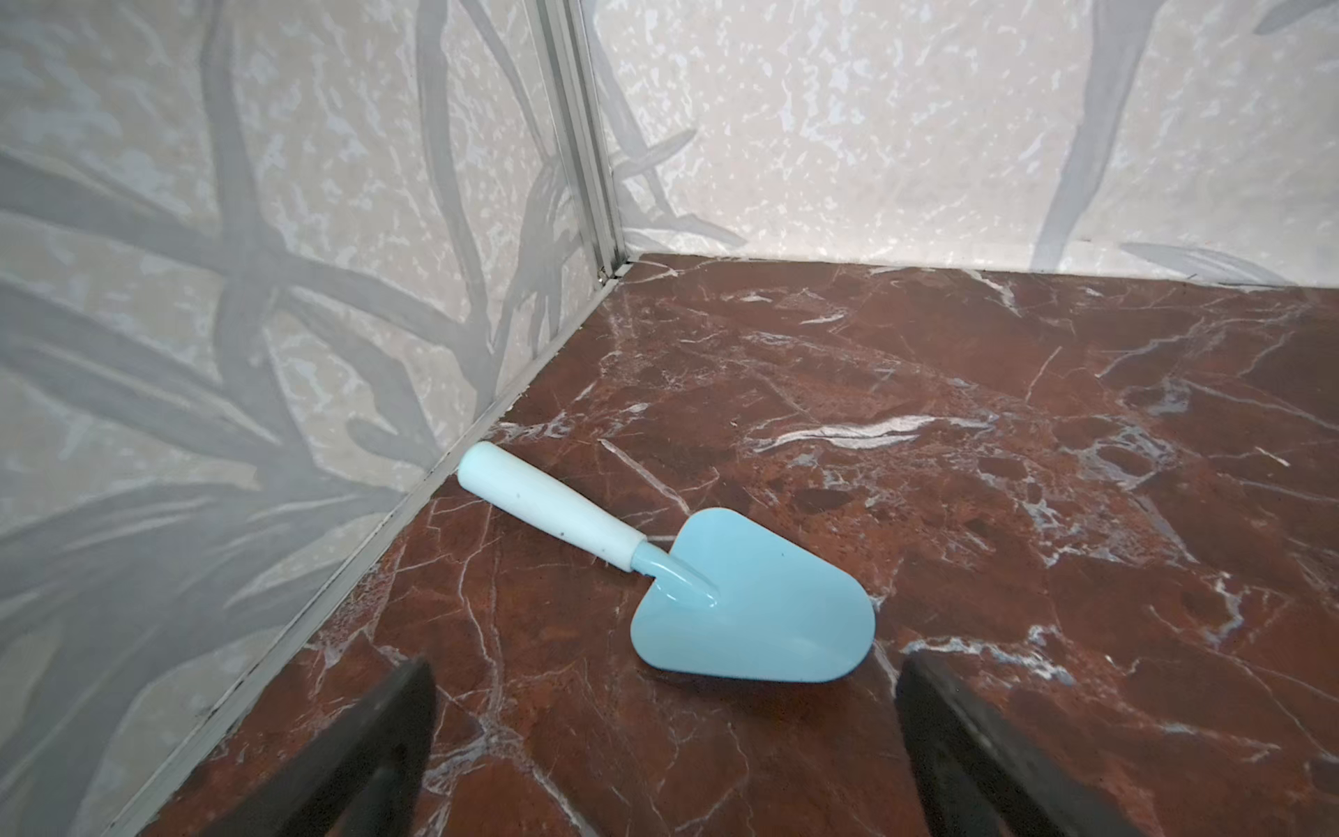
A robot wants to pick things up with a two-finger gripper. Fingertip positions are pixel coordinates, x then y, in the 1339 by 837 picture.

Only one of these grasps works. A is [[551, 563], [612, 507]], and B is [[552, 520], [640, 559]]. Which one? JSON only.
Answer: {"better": "A", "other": "too_narrow"}

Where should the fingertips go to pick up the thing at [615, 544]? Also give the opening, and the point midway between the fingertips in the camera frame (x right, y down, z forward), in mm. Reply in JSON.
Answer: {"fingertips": [[606, 601], [685, 495]], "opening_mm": 63, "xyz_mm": [-9, 57, 224]}

